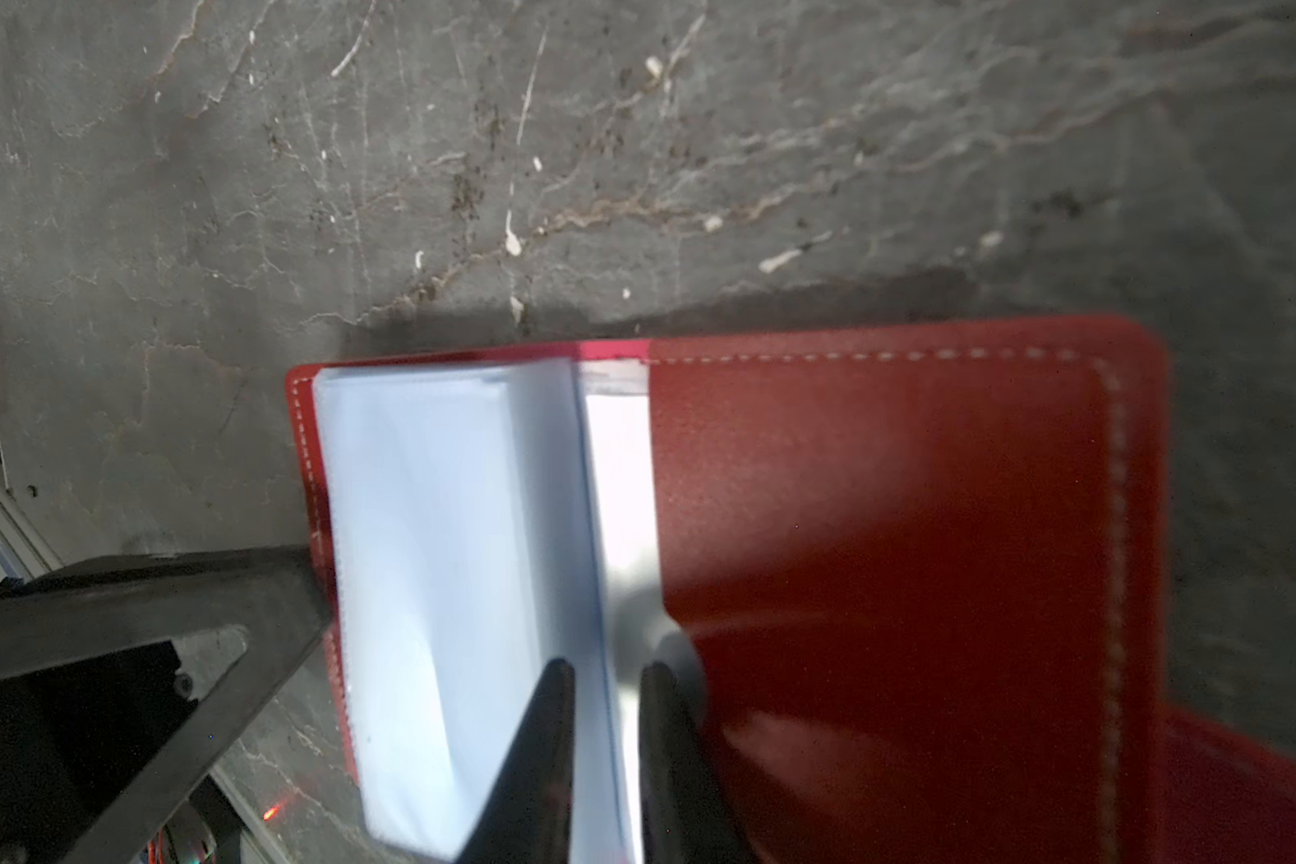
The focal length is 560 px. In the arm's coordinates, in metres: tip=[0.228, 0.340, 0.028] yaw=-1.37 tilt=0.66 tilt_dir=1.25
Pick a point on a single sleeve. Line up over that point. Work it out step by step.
Single sleeve: pixel (622, 492)
Spot straight below the gripper: (632, 657)
Error right in the image ≈ -0.002 m
Error up in the image ≈ 0.029 m
Image right, in the arm's axes = (cos(yaw), sin(yaw)) = (cos(-1.37), sin(-1.37)) = (0.199, -0.980)
Image up, in the arm's axes = (-sin(yaw), cos(yaw)) = (0.980, 0.199)
Move = error right × image right + error up × image up = -0.002 × (0.199, -0.980) + 0.029 × (0.980, 0.199) = (0.028, 0.008) m
Target = tip + move = (0.228, 0.340) + (0.028, 0.008) = (0.256, 0.348) m
Length of the move = √(0.028² + 0.008²) = 0.029 m
Lined up before moving (within 0.02 m)? 0.029 ≥ 0.02, so no
